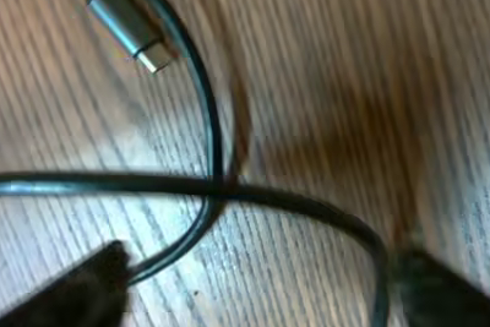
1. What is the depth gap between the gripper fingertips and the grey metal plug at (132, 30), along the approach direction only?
The grey metal plug at (132, 30): 49 millimeters.
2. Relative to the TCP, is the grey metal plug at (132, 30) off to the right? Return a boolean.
False
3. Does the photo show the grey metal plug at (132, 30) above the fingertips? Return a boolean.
True.
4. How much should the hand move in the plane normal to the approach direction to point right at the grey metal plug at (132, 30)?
Go 40 millimeters left and 44 millimeters up.
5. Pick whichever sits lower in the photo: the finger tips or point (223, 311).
In the photo, point (223, 311) appears lower than the finger tips.
